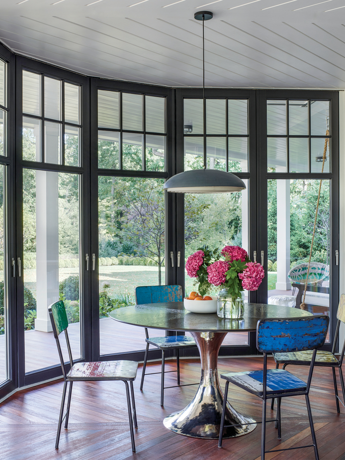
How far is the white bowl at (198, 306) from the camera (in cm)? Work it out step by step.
Edges: (183, 305), (217, 305)
Real size ≈ 23.2 cm
Apparent size = 217 − 183 = 34 px
Focal length ≈ 450 px
Distance = focal length × real size ÷ apparent size = 450 × 23.2 ÷ 34 = 307.1 cm
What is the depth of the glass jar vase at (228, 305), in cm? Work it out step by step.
Edges: (226, 288), (226, 318)
Real size ≈ 19.5 cm
Apparent size = 318 − 288 = 30 px
Distance = focal length × real size ÷ apparent size = 450 × 19.5 ÷ 30 = 292.5 cm
